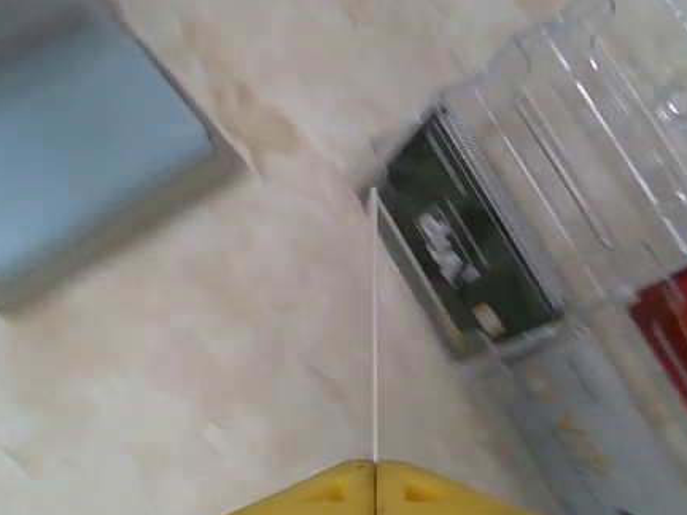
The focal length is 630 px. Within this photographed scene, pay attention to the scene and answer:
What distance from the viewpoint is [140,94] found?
257mm

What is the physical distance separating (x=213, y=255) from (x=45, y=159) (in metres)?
0.07

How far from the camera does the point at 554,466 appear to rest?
0.23m

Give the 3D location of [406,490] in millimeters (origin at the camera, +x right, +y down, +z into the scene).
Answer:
(8, 30, 81)

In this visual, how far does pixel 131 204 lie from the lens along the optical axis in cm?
24.4

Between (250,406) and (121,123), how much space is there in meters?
0.12

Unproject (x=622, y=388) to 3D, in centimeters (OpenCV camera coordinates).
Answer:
(9.6, 4.5, 21.1)

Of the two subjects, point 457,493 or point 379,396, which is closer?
point 457,493

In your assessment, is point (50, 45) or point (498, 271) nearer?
point (498, 271)

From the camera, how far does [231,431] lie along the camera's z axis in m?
0.23

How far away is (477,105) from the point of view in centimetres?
29.1

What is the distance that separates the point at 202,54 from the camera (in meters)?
0.28

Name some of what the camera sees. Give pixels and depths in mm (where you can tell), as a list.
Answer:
- black card [461, 243]: 237 mm
- white card [374, 331]: 255 mm
- clear tray [613, 92]

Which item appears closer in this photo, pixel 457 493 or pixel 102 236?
pixel 457 493

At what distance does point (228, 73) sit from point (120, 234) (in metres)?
0.09

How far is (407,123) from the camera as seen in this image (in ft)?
0.95

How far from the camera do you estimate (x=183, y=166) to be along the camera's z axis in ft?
0.83

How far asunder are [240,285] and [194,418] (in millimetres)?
54
